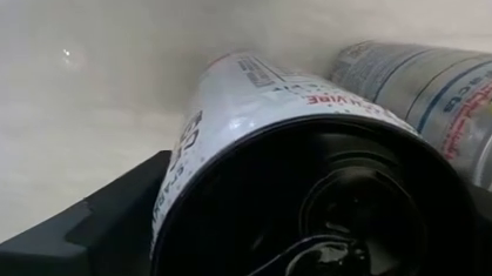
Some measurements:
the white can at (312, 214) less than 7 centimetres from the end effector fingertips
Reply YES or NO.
YES.

